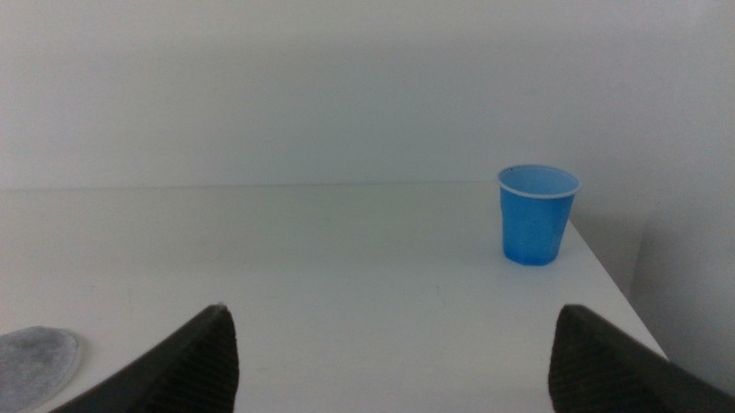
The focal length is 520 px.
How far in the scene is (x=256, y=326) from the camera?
0.408 metres

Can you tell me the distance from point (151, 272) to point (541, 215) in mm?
358

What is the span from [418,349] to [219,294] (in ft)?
0.593

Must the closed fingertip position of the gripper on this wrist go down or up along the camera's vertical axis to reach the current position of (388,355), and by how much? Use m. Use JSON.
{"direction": "down", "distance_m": 0.073}

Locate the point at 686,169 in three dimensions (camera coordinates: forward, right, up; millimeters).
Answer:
(594, 372, 46)

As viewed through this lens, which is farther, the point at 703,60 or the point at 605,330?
the point at 703,60

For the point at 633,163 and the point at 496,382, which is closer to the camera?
the point at 496,382

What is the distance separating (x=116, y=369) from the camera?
0.367m

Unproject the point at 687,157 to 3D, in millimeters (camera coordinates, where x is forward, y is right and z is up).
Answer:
(590, 371, 58)

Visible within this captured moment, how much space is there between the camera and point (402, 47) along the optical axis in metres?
0.589

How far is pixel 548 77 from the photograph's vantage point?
60.3 cm

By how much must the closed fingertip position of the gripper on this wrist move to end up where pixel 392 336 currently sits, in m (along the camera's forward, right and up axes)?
(0.274, 0.017, -0.065)

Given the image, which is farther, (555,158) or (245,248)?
(555,158)

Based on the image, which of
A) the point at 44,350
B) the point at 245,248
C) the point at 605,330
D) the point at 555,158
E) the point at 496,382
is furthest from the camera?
the point at 555,158

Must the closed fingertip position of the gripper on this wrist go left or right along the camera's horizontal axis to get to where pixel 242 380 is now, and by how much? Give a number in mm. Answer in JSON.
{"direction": "left", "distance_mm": 87}

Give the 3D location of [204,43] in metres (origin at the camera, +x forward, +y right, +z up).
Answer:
(0.582, -0.173, 0.186)

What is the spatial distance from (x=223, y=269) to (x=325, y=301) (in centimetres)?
11.4

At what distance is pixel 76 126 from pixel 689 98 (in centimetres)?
71.1

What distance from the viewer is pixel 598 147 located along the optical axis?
0.639 metres

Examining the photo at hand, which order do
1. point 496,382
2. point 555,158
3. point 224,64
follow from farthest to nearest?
point 555,158 → point 224,64 → point 496,382

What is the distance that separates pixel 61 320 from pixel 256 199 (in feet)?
0.865

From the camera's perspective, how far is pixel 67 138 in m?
0.632

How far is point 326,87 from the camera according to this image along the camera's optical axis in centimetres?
60.8

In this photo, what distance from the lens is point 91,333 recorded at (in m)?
0.405

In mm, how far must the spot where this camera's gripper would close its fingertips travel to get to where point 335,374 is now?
254

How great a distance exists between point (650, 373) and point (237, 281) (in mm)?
415

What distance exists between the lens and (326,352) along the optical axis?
378 millimetres
